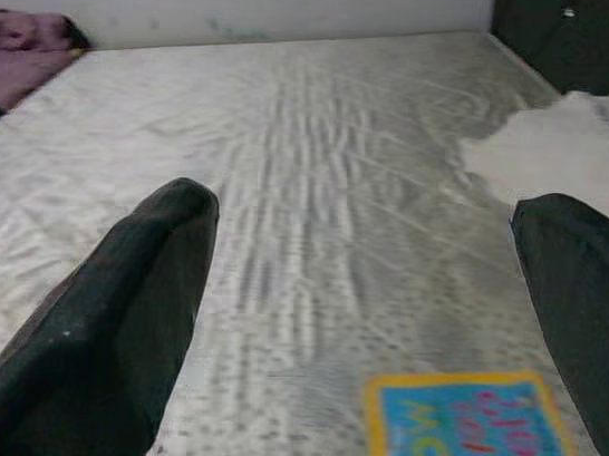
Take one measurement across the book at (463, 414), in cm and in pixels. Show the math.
Real size: about 19.2 cm
Edges: (366, 414), (559, 414)
Size in the image = 559 - 366 = 193 px
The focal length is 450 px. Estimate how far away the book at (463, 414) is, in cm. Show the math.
Depth = focal length * real size / size in the image = 450 * 19.2 / 193 = 44.8 cm
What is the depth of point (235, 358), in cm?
51.2
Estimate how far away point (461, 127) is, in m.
0.93
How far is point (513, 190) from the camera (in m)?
0.61
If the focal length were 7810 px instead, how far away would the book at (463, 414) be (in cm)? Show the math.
Depth = focal length * real size / size in the image = 7810 * 19.2 / 193 = 777.0 cm
